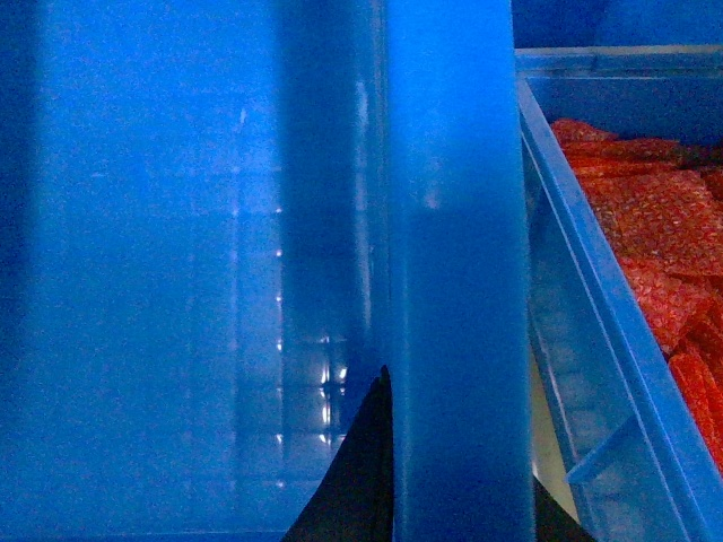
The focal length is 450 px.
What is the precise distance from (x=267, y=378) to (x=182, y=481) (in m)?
0.057

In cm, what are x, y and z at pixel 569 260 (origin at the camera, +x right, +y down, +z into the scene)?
(12.2, -1.2, 27.4)

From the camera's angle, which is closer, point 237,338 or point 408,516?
point 408,516

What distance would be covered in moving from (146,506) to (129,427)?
1.38 inches

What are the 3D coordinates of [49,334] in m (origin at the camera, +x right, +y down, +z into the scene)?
(-0.149, 0.025, 0.209)

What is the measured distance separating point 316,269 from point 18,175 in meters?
0.157

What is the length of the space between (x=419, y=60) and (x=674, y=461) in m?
0.199

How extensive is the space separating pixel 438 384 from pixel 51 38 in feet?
0.915

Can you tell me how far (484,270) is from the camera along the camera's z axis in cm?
6.1

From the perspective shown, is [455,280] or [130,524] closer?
[455,280]

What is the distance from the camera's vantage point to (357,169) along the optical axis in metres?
0.227

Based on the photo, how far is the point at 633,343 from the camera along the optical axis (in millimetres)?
218

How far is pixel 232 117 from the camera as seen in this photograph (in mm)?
224

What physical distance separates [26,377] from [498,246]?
0.235 m

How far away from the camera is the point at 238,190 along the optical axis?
0.724ft

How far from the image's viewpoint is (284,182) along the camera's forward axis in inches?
8.74

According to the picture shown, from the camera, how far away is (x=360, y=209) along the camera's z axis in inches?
8.84

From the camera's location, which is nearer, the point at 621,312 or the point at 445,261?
the point at 445,261

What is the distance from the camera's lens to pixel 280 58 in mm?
230

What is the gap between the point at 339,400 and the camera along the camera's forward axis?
0.207m

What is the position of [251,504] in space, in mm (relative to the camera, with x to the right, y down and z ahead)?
(-52, 99, 198)
